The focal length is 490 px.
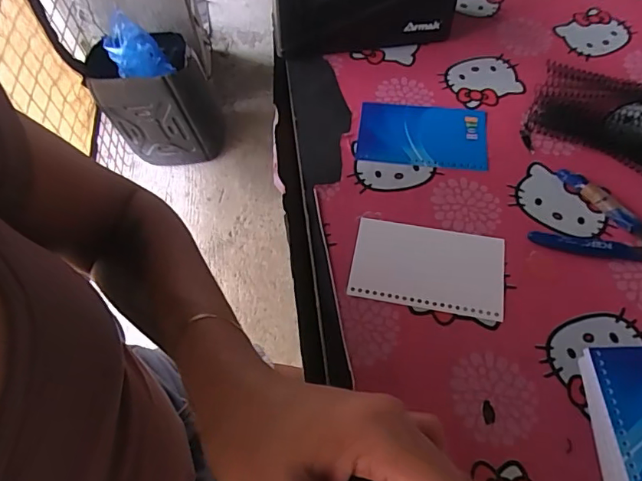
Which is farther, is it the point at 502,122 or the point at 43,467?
the point at 502,122

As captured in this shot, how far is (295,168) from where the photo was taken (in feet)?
1.662

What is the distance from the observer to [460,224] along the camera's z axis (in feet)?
1.489

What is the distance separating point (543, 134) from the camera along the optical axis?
0.503 metres

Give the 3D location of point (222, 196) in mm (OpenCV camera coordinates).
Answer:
(-327, -146, 1632)

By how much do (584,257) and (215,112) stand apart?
1.493 metres

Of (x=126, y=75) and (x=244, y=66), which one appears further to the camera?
(x=244, y=66)

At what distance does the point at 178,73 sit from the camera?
4.571 feet

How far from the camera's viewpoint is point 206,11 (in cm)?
213.8

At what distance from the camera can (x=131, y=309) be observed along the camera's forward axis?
35.3 cm

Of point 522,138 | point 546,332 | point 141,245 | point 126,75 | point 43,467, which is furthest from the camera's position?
point 126,75

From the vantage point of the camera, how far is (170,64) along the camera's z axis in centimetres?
143.1

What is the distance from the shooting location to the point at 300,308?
44.1 cm

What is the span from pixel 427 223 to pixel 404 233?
0.079 ft

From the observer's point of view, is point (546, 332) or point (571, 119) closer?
point (546, 332)

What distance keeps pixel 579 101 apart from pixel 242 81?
153.9cm

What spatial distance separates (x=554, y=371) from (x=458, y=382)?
0.076 metres

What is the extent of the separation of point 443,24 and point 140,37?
44.53 inches

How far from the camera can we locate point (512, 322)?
40.5 centimetres

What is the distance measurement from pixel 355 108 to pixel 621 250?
28.9 centimetres

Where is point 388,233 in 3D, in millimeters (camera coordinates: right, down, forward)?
(62, -6, 452)

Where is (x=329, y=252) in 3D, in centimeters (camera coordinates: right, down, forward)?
(0.7, 1.1, 44.4)

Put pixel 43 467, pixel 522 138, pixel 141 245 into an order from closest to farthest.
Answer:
pixel 43 467
pixel 141 245
pixel 522 138
